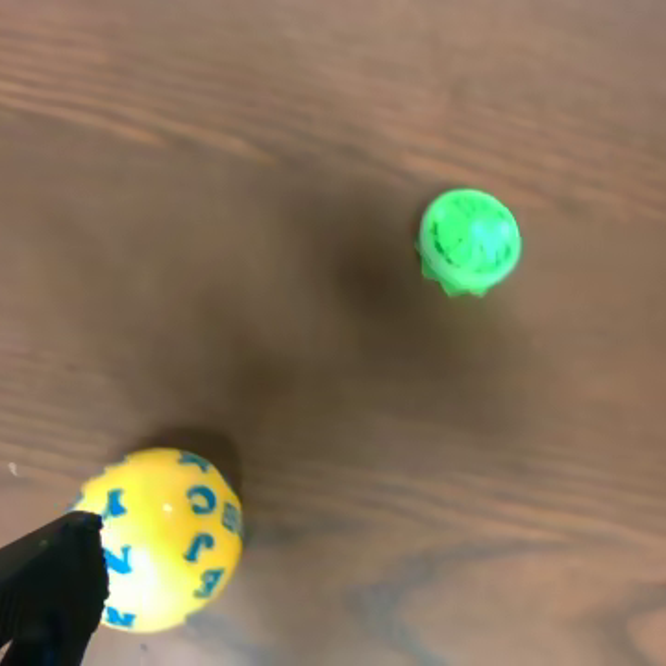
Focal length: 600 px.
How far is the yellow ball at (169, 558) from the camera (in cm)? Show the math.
Physical span ≈ 6.2 cm
Opposite edges: (142, 450), (186, 620)
Span in pixels = √((186 - 142)² + (620 - 450)²) = 176 px
Distance from the camera = focal length × physical span / span in pixels = 600 × 6.2 / 176 = 21.1 cm
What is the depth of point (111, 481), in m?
0.211
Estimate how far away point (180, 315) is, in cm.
29.2
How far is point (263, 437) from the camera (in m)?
0.280
